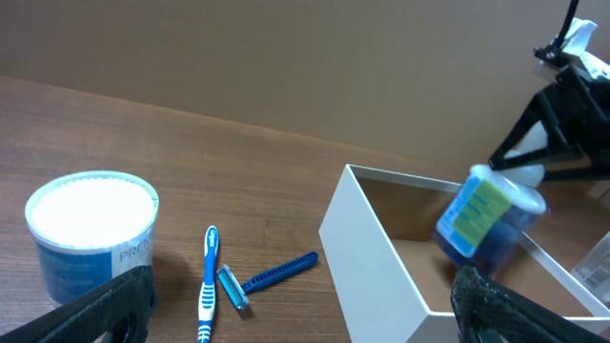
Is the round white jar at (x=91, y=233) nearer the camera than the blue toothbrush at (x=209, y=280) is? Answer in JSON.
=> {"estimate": true}
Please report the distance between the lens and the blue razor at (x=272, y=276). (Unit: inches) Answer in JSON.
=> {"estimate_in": 11.8}
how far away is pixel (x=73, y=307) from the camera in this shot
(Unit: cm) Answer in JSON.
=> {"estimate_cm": 6.7}
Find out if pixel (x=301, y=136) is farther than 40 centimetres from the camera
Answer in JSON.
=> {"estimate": true}
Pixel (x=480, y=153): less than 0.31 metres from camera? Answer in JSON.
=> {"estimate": false}
